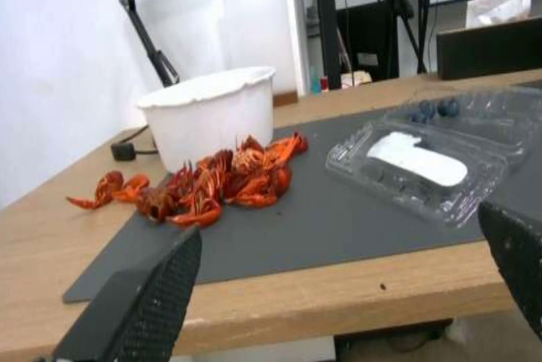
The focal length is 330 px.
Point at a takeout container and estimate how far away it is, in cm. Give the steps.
Pixel: (199, 116)
Opposite edges: (153, 134), (271, 98)
Span in pixels = sqrt((271 - 153)**2 + (134 - 98)**2) = 123 px
True span ~ 19.4 cm
Distance = focal length * true span / span in pixels = 330 * 19.4 / 123 = 52.0 cm
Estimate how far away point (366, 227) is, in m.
0.34
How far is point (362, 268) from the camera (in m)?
0.29
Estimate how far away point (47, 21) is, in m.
0.82
